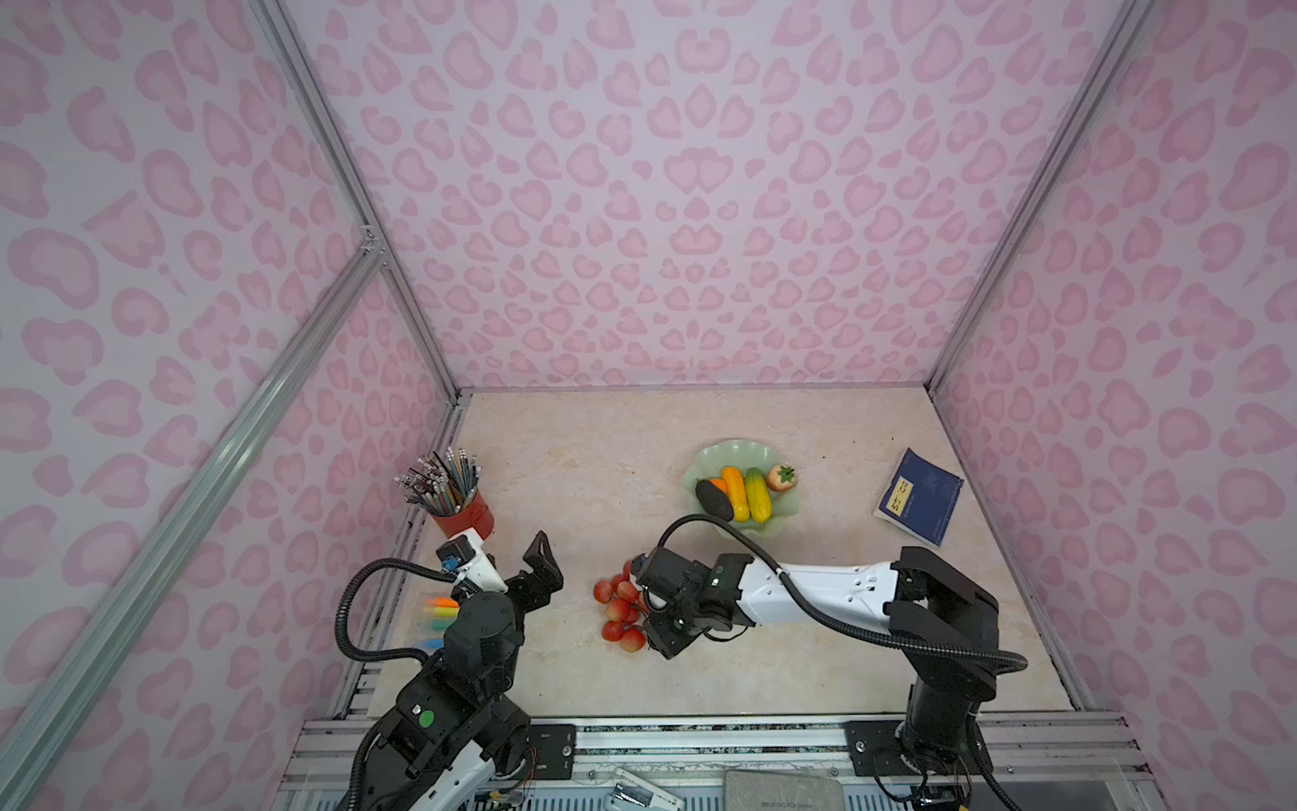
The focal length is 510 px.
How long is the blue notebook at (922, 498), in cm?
19.7
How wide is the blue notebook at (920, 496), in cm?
13.0
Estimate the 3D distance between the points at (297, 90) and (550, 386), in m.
0.69
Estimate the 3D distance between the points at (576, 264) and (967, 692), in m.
0.92
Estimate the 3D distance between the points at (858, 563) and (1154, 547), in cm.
41.4
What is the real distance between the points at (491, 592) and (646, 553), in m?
0.44
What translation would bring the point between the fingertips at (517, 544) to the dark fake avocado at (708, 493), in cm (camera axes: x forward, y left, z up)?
25.4, -29.9, 4.3
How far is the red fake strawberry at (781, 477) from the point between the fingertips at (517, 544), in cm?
49.9
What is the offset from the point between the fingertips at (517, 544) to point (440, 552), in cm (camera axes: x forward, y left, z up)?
-13.6, 5.1, 2.1
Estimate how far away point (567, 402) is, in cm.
122.1
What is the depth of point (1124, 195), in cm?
76.3
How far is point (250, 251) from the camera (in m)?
0.70
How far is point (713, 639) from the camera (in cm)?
72.6
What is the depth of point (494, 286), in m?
1.05
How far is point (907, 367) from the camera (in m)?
1.24
